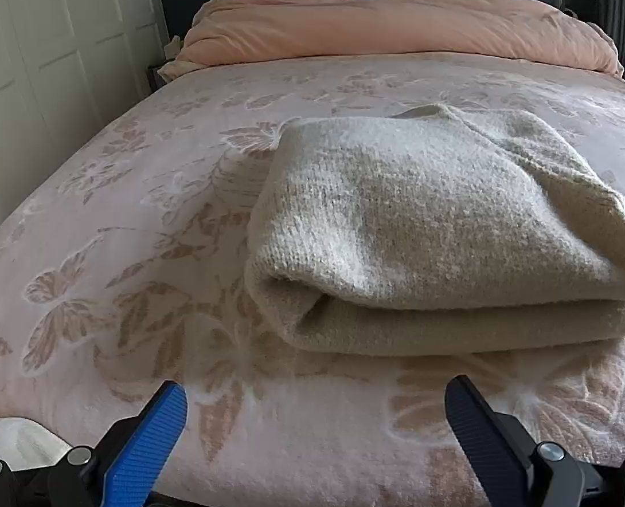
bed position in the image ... [86, 265]
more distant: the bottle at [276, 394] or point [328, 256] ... not in view
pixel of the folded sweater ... [447, 236]
